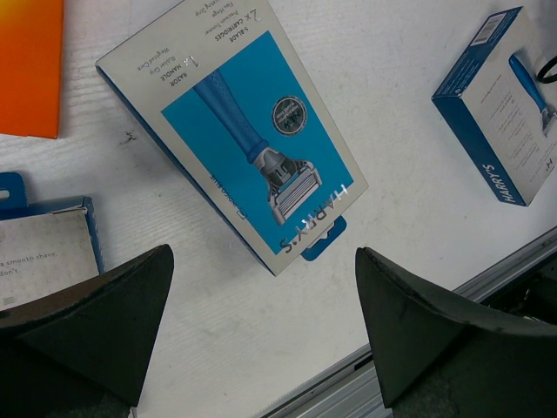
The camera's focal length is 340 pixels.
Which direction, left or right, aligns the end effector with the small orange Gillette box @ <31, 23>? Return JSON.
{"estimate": "left"}
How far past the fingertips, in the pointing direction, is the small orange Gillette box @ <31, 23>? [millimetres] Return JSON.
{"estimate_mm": 108}
